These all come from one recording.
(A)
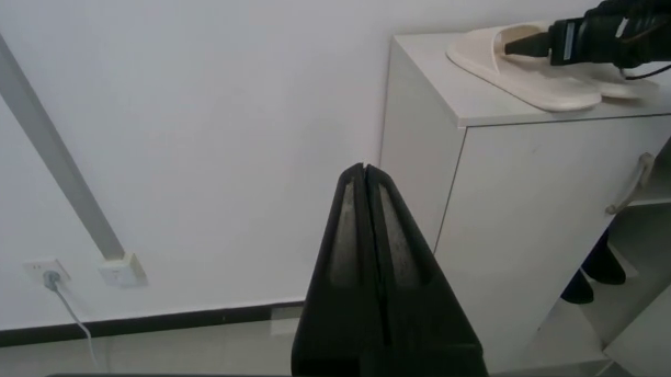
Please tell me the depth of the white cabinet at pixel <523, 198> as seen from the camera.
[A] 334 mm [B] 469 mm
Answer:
B
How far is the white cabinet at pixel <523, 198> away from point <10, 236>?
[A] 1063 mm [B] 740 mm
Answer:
A
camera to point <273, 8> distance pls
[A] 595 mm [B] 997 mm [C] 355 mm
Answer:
A
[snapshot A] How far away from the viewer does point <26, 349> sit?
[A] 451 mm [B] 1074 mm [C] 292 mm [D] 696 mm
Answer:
B
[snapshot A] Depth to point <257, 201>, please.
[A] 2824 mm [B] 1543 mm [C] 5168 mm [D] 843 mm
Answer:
D
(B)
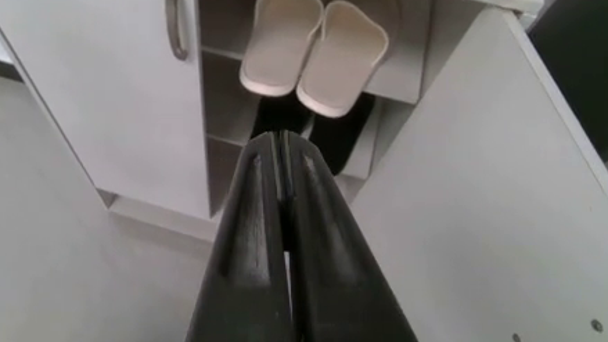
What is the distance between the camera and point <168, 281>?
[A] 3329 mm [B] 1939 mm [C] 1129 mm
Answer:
C
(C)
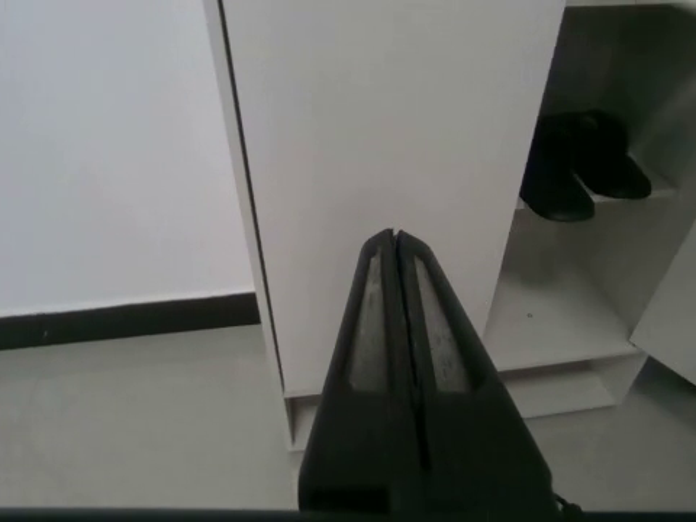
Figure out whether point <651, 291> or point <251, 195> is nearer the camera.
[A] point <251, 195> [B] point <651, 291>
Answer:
A
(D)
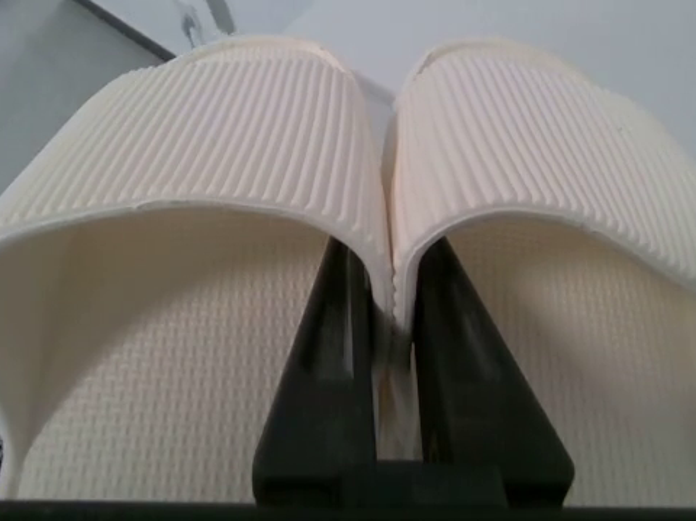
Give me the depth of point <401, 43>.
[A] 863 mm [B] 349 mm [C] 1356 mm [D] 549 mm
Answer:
B
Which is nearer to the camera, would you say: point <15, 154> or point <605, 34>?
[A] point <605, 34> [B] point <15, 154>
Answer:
A
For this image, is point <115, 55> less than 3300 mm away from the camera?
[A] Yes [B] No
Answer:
A
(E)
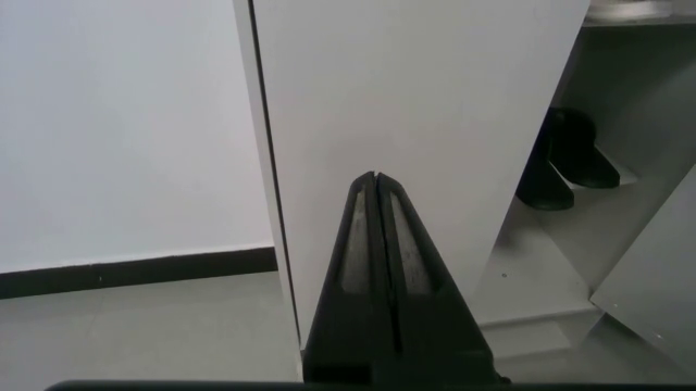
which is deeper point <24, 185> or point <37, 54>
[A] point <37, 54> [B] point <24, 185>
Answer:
B
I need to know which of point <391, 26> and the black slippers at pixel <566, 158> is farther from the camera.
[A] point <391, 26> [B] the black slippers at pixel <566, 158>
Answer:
B
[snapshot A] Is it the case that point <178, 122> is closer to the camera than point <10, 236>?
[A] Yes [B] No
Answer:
A
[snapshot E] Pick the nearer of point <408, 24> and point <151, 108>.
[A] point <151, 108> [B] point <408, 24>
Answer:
B
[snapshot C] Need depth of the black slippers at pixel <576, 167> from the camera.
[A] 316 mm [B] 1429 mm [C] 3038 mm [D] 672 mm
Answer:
D
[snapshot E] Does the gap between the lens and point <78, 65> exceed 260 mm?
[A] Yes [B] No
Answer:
A
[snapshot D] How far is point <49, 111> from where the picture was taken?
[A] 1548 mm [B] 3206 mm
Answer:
A
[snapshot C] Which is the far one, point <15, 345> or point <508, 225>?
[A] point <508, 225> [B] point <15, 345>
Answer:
B
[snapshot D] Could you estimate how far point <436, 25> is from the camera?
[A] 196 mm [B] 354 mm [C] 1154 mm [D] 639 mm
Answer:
B
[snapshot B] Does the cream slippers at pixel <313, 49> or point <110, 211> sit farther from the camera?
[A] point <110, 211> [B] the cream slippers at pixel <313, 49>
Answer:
A
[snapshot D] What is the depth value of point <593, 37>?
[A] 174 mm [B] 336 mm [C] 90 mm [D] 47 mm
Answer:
B
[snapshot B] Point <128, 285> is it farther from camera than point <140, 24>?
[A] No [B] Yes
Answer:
B
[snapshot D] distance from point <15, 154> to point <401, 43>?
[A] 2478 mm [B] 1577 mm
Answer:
B
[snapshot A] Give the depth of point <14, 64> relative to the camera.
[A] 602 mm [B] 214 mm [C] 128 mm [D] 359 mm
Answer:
A
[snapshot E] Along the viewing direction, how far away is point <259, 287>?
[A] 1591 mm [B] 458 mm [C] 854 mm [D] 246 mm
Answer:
C
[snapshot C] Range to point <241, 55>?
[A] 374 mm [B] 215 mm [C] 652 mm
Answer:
A
